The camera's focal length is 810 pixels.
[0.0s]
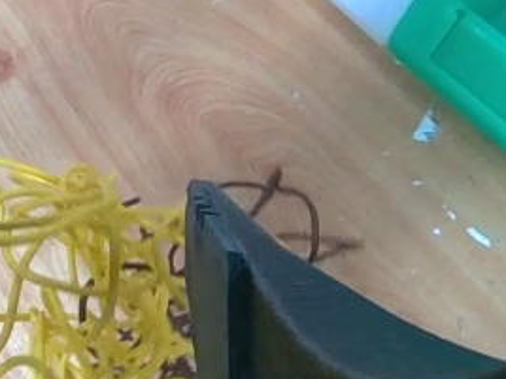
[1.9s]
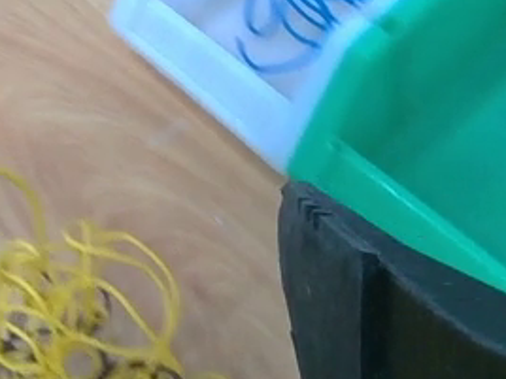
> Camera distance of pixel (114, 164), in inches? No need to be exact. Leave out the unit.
16
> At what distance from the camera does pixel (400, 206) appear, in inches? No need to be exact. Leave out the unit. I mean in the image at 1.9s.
13
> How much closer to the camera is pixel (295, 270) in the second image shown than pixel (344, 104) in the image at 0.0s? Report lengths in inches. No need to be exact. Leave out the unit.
7
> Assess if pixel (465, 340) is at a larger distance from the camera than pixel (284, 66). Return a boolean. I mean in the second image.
False
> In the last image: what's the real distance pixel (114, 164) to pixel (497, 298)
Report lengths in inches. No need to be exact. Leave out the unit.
12
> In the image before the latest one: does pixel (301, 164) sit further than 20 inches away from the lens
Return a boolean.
False
